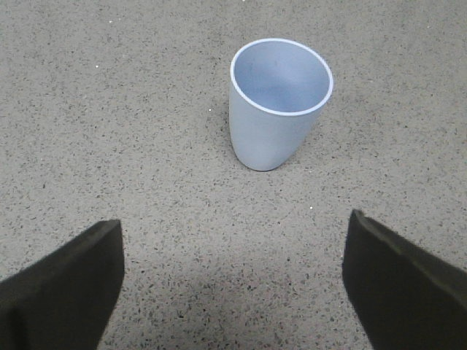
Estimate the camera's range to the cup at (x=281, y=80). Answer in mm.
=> approximately 318 mm
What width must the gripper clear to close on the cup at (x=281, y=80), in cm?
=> approximately 7.2 cm
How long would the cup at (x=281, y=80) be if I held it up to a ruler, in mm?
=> approximately 108 mm
